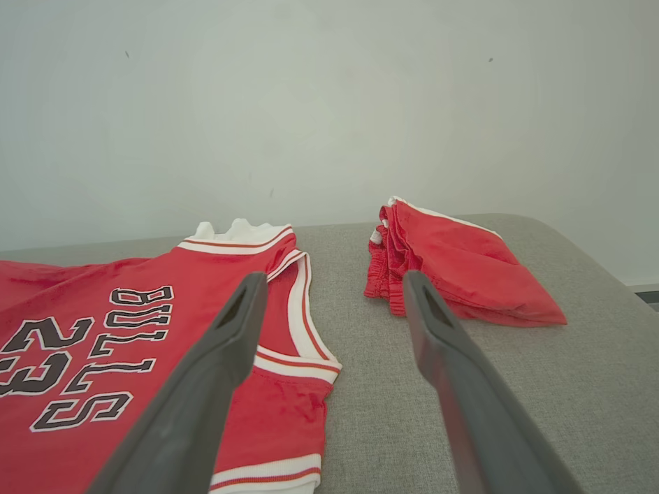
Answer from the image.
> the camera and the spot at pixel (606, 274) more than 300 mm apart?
Yes
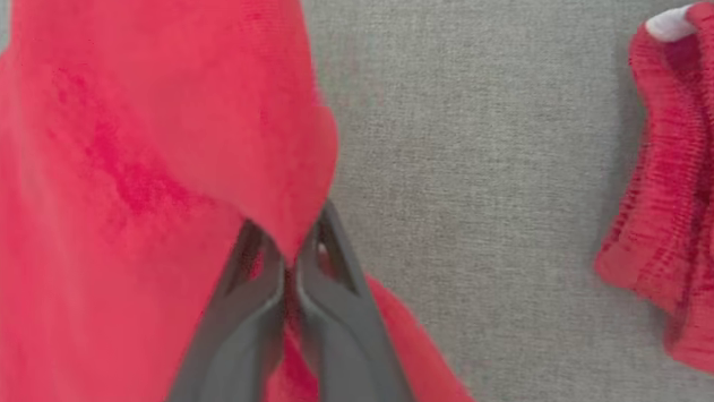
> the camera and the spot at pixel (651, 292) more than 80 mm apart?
Yes
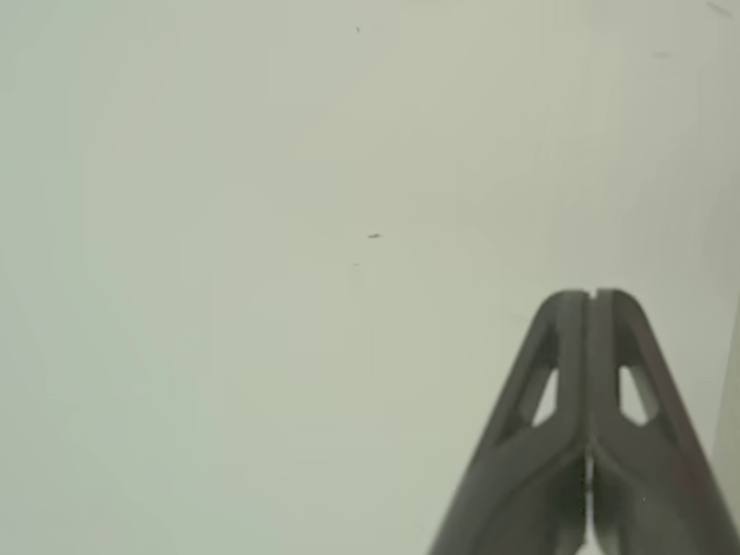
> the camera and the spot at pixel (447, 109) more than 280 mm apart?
Yes
